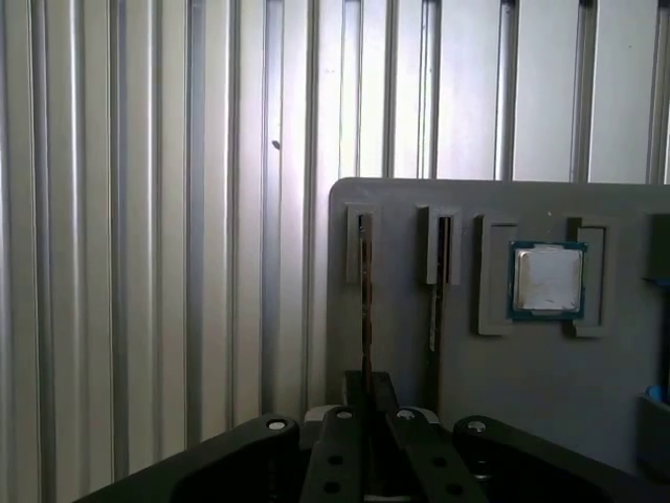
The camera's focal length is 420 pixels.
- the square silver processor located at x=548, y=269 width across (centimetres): 3.2
